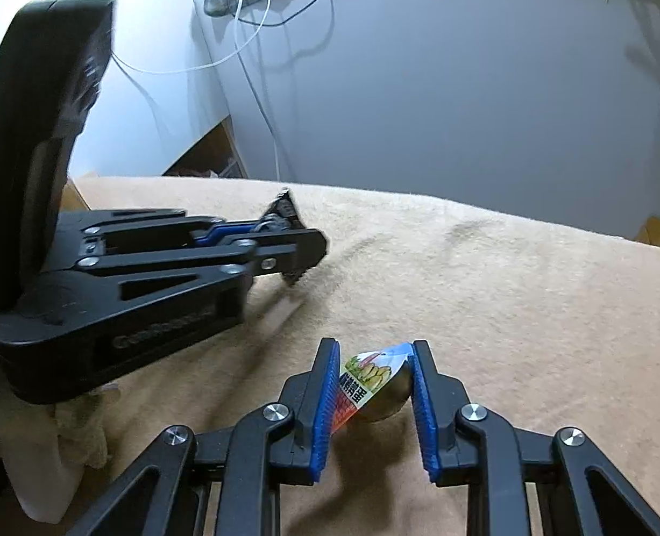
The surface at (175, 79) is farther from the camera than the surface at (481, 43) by 0.16 m.
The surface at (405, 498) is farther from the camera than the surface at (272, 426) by 0.03 m.
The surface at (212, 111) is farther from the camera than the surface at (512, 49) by 0.30 m.
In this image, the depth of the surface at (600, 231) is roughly 0.51 m.
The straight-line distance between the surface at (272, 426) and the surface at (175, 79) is 0.70 m.
